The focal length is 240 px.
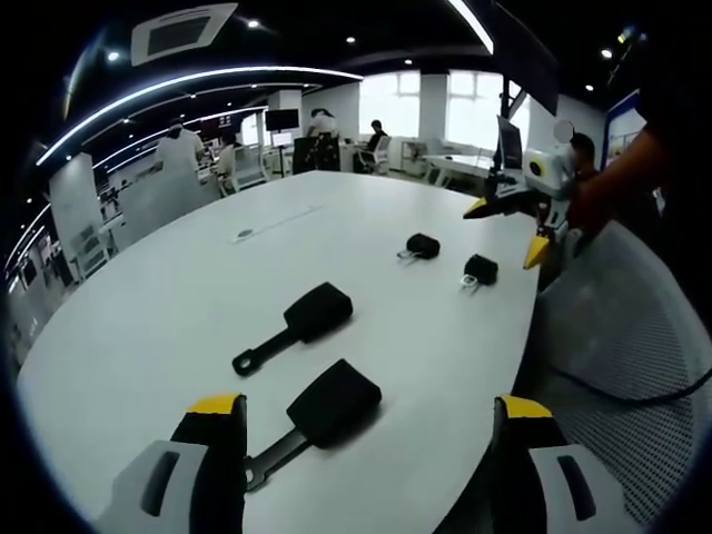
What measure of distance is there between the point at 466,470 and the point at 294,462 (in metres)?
0.147

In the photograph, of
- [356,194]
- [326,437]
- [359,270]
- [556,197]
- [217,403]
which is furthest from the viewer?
[356,194]

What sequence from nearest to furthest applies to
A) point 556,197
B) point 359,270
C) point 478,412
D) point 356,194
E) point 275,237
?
point 478,412 < point 556,197 < point 359,270 < point 275,237 < point 356,194

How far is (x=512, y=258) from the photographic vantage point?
1.352 feet

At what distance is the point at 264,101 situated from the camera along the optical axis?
191.87 inches

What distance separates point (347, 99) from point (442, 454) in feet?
22.316

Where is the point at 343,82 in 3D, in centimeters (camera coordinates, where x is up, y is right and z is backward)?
(526.5, -61.1, -450.3)

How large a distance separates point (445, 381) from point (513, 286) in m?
0.226

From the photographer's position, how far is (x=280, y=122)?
110.36 inches

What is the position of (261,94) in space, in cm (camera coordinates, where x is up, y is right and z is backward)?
(538.4, -296.7, -457.7)

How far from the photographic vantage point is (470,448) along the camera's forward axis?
156 millimetres

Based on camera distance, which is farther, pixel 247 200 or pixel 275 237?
pixel 247 200

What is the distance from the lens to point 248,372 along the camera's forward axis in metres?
0.219

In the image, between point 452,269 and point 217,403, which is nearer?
point 217,403

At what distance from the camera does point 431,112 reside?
12.866 feet

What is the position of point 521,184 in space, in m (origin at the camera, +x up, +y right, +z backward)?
(0.156, 0.242, -0.287)

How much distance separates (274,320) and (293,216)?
1.260ft

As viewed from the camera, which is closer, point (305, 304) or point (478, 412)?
point (478, 412)

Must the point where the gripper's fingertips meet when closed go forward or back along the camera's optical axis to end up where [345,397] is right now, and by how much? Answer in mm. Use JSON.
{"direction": "forward", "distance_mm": 60}

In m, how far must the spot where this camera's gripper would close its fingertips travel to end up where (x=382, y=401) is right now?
0.103

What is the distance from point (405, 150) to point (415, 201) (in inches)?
178.09

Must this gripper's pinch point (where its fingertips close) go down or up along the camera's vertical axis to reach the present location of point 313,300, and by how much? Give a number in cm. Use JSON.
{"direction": "up", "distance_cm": 3.8}

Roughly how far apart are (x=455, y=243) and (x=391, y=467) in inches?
16.49

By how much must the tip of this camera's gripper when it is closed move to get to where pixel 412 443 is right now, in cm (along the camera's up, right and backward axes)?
(-8.0, 3.6, -5.2)

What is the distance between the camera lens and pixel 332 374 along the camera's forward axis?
0.635ft

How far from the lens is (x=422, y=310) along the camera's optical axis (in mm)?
301

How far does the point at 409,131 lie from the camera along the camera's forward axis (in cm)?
442.5
